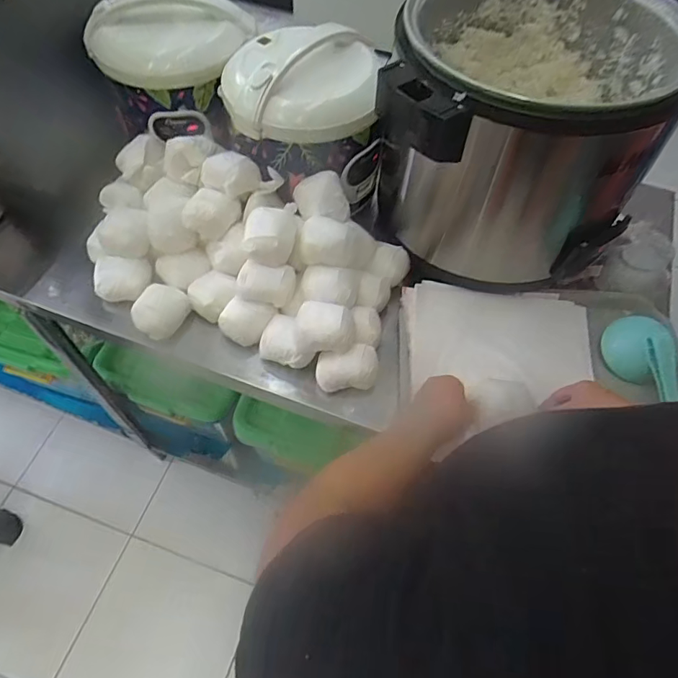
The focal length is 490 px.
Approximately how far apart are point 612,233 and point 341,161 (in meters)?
0.393

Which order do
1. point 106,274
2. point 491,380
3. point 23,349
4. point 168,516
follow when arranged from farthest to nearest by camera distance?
1. point 168,516
2. point 23,349
3. point 106,274
4. point 491,380

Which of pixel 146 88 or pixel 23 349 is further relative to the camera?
pixel 23 349

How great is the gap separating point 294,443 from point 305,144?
631 mm

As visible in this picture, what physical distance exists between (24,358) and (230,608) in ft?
2.774

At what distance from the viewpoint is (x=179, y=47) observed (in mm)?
761

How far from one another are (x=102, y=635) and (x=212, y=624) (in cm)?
27.9

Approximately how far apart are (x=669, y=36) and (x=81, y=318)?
0.873 metres

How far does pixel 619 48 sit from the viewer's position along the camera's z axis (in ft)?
2.202

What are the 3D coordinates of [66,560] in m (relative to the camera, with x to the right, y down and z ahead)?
(-0.800, 0.650, 1.409)

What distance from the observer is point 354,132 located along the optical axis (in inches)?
27.52

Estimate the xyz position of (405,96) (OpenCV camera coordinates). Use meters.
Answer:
(0.076, -0.278, 0.570)

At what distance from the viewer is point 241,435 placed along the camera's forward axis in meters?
1.072

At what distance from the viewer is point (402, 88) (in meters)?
0.564

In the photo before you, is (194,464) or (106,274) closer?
(106,274)

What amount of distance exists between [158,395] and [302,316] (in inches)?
24.48

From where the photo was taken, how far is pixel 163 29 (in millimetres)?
765

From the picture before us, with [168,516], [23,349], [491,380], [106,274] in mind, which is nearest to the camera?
[491,380]

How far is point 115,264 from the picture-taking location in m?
0.753

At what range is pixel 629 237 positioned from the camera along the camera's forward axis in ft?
2.446

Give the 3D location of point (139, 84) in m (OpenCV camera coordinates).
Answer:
(-0.303, -0.385, 0.746)

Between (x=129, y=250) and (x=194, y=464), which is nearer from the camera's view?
(x=129, y=250)

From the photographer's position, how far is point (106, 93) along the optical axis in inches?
30.29
